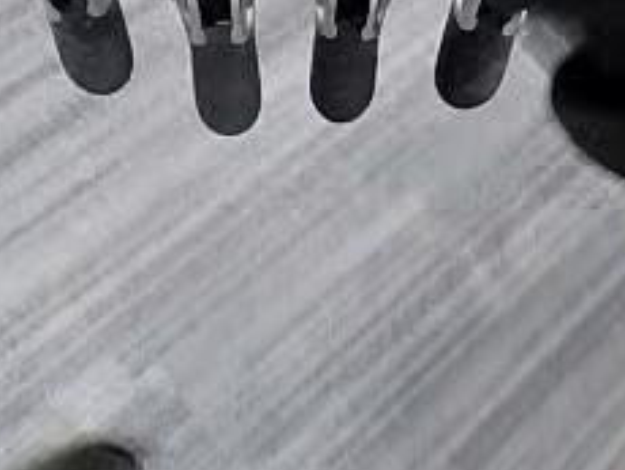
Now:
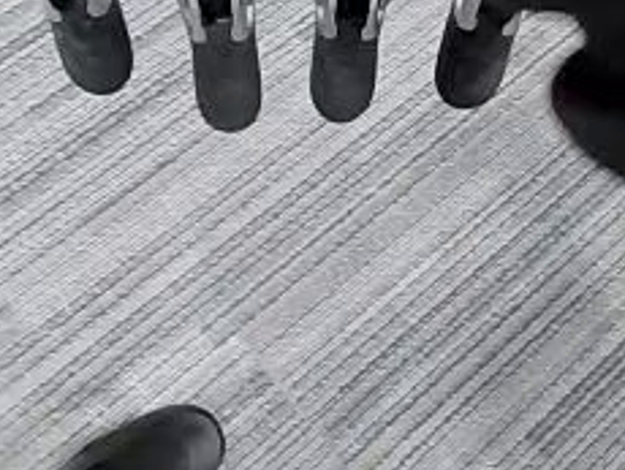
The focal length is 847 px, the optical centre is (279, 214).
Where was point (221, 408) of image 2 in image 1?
[138, 443]
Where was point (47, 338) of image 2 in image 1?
out of view
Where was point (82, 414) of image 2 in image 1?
out of view
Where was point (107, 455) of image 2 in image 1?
out of view
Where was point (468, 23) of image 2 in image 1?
on the gripper
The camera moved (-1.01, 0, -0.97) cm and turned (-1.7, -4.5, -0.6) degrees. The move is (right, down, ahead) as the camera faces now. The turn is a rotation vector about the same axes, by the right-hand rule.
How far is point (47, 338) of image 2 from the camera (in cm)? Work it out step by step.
Match in image 1: out of view, so can't triangulate
Depth by eye ≈ 56.0 cm
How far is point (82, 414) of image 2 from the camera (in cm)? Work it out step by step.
Match in image 1: out of view, so can't triangulate
Depth by eye ≈ 55.2 cm
